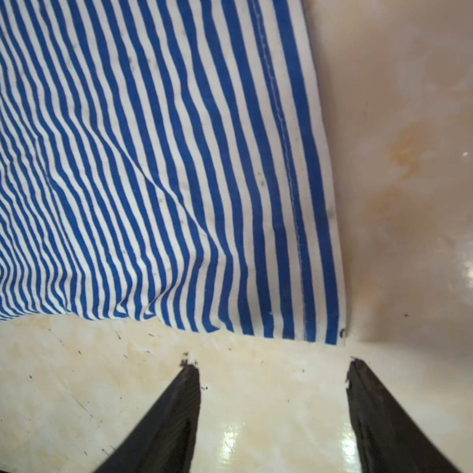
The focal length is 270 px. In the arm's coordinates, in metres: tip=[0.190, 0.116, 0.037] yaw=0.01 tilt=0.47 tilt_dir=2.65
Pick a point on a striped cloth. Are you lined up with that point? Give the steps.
Striped cloth: pixel (119, 168)
Spot straight below the gripper: (292, 336)
Offset right in the picture ≈ -0.088 m
Offset up in the picture ≈ 0.066 m
Picture right, in the arm's axes = (cos(yaw), sin(yaw)) = (cos(0.01), sin(0.01)) = (1.000, 0.010)
Picture up, in the arm's axes = (-sin(yaw), cos(yaw)) = (-0.010, 1.000)
Move = offset right × picture right + offset up × picture up = -0.088 × (1.000, 0.010) + 0.066 × (-0.010, 1.000) = (-0.089, 0.065) m
New position = tip + move = (0.190, 0.116) + (-0.089, 0.065) = (0.101, 0.181) m
Length of the move = √((-0.089)² + 0.065²) = 0.110 m
Lined up (within 0.02 m)? 0.110 ≥ 0.02, so no
